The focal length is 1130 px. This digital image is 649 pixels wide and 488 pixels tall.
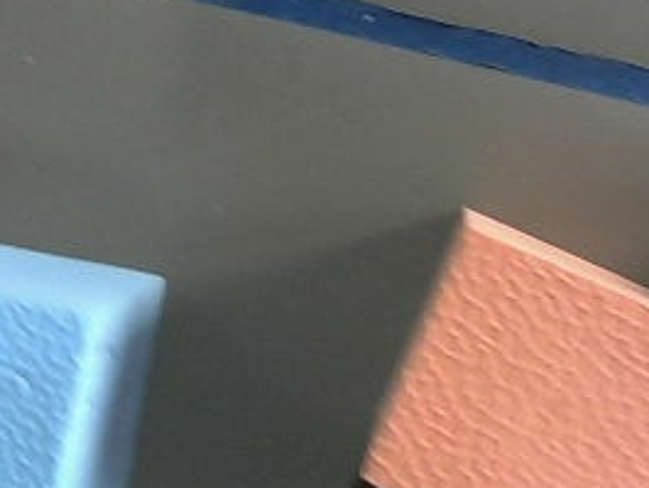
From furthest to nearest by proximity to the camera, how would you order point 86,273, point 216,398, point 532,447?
1. point 216,398
2. point 86,273
3. point 532,447

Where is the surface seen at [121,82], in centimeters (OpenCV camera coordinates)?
(-5.5, -4.4, 30.4)

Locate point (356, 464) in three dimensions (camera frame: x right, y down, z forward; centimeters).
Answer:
(0.9, 5.7, 30.5)

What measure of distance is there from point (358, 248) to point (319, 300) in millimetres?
17

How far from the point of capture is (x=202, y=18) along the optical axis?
30.1 centimetres

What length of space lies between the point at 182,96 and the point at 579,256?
0.113 meters

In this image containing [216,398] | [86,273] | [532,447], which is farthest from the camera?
[216,398]

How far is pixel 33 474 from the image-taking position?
0.802 ft

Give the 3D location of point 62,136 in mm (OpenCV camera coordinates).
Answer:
(-71, -29, 308)

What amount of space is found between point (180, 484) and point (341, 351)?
2.20 inches

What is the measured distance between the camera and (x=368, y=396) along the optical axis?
0.303 meters

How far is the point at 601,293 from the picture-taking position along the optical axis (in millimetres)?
233

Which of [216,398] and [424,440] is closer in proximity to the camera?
[424,440]

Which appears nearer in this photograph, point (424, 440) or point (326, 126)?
point (424, 440)

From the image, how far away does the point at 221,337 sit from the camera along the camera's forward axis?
0.307 metres

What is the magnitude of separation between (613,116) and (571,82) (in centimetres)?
1.4

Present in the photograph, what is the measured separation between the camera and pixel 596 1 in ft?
0.944

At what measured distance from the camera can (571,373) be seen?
0.235 metres

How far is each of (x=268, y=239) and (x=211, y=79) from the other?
45mm

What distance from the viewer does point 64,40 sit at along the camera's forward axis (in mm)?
305

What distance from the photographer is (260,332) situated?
12.01 inches

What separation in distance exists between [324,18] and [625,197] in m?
0.092

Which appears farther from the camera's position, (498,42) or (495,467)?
(498,42)
